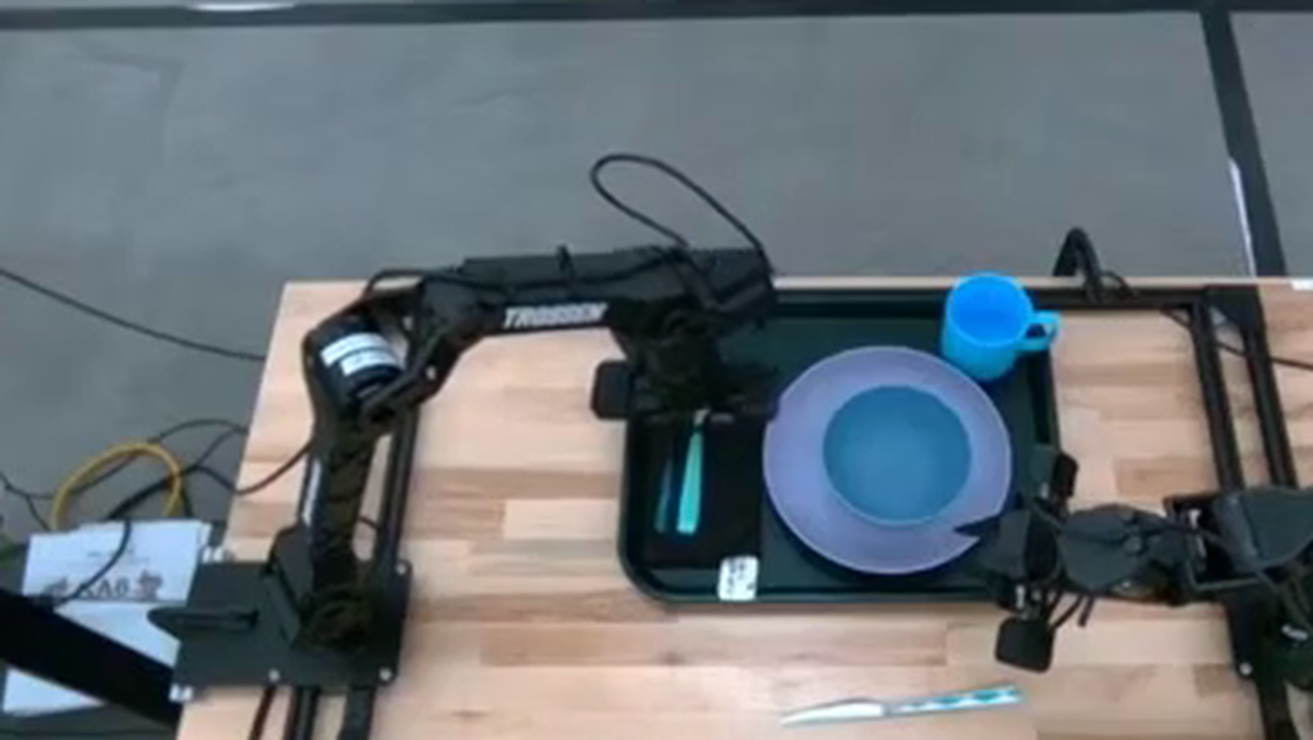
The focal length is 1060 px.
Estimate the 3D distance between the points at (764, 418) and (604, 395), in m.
0.159
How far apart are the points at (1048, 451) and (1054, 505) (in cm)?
4.7
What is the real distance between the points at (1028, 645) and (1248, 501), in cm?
20.2
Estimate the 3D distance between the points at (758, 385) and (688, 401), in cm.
7.0
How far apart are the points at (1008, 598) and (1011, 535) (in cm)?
8.2
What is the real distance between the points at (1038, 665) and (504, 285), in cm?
51.5
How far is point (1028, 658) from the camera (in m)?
0.849
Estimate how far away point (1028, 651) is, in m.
0.850
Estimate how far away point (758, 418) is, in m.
1.031
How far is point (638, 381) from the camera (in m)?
1.052
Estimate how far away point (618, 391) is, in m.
1.042
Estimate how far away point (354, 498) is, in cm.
84.6
